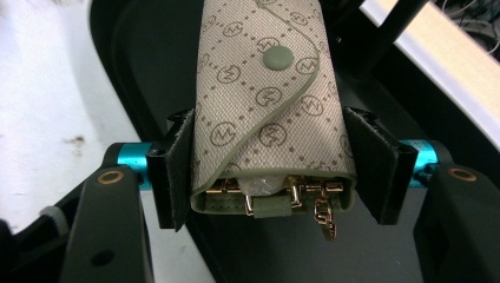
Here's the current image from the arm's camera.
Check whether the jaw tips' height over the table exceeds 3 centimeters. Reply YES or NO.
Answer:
YES
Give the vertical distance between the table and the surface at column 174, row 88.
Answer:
0.0 centimeters
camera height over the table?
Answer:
14.4 centimeters
